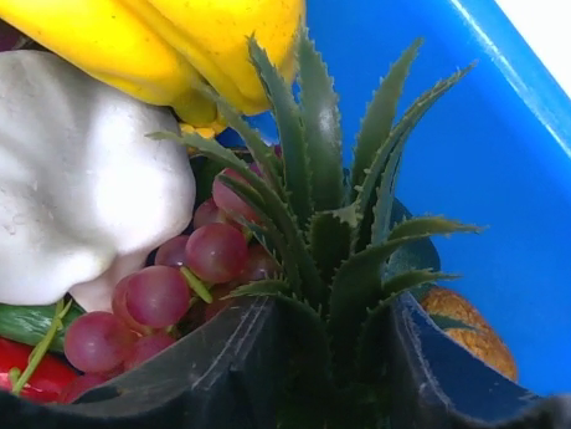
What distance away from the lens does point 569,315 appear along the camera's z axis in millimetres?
173

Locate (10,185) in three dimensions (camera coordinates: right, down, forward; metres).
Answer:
(-0.070, -0.007, 0.149)

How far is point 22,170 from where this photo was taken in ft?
0.496

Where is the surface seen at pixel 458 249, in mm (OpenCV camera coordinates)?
(67, 13, 201)

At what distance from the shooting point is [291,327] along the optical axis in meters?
0.127

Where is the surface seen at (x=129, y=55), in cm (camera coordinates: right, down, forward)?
(-3.8, -4.0, 14.2)

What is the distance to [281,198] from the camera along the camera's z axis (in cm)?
12.3

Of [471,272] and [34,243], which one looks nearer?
[34,243]

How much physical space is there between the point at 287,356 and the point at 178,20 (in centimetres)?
8.2

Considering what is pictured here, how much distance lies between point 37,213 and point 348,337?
9.1 centimetres

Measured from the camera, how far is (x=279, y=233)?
0.125m

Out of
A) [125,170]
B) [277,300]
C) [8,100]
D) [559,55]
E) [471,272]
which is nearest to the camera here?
[277,300]

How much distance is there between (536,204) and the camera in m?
0.150

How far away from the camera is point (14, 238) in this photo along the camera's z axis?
151 millimetres

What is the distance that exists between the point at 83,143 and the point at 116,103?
1.5 cm

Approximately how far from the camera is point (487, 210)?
0.170 m

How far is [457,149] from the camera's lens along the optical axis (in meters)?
0.162

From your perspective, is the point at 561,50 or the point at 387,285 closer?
the point at 387,285

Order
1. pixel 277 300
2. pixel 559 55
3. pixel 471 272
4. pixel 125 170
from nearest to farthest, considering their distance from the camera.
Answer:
pixel 277 300, pixel 125 170, pixel 471 272, pixel 559 55

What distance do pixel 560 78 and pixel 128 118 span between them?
225 millimetres

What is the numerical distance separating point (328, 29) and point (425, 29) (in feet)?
0.126

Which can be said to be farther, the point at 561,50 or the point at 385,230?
the point at 561,50

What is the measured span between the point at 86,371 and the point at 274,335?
87 mm
